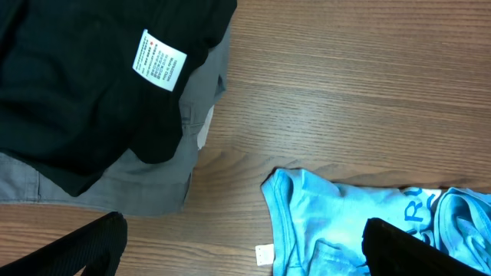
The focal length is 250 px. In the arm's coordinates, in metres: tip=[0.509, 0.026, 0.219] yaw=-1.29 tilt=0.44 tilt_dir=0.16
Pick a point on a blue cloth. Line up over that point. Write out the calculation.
Blue cloth: at (321, 210)
Spot straight below the gripper: (235, 161)
Error right in the image ≈ 0.106 m
Error up in the image ≈ -0.060 m
Image right, in the arm's axes = (cos(yaw), sin(yaw)) = (cos(-1.29), sin(-1.29)) = (0.277, -0.961)
Image up, in the arm's axes = (-sin(yaw), cos(yaw)) = (0.961, 0.277)
Move = error right · image right + error up · image up = 0.106 · (0.277, -0.961) + (-0.060) · (0.961, 0.277) = (-0.028, -0.118) m
Target = tip + move = (0.509, 0.026) + (-0.028, -0.118) = (0.481, -0.092) m
Length of the move = √((-0.028)² + (-0.118)²) = 0.121 m
Lined up to begin with (within 0.02 m)? 0.121 ≥ 0.02, so no
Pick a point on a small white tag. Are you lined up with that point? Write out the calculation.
Small white tag: at (159, 60)
Spot straight below the gripper: (235, 161)
Error right in the image ≈ -0.050 m
Error up in the image ≈ 0.080 m
Image right, in the arm's axes = (cos(yaw), sin(yaw)) = (cos(-1.29), sin(-1.29)) = (0.277, -0.961)
Image up, in the arm's axes = (-sin(yaw), cos(yaw)) = (0.961, 0.277)
Move = error right · image right + error up · image up = -0.050 · (0.277, -0.961) + 0.080 · (0.961, 0.277) = (0.063, 0.070) m
Target = tip + move = (0.509, 0.026) + (0.063, 0.070) = (0.572, 0.096) m
Length of the move = √(0.063² + 0.070²) = 0.094 m
Lined up (within 0.02 m)? 0.094 ≥ 0.02, so no
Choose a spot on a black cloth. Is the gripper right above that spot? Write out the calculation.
Black cloth: at (84, 111)
Spot straight below the gripper: (235, 161)
Error right in the image ≈ -0.106 m
Error up in the image ≈ 0.049 m
Image right, in the arm's axes = (cos(yaw), sin(yaw)) = (cos(-1.29), sin(-1.29)) = (0.277, -0.961)
Image up, in the arm's axes = (-sin(yaw), cos(yaw)) = (0.961, 0.277)
Move = error right · image right + error up · image up = -0.106 · (0.277, -0.961) + 0.049 · (0.961, 0.277) = (0.018, 0.115) m
Target = tip + move = (0.509, 0.026) + (0.018, 0.115) = (0.527, 0.141) m
Length of the move = √(0.018² + 0.115²) = 0.116 m
Lined up (within 0.02 m)? 0.116 ≥ 0.02, so no
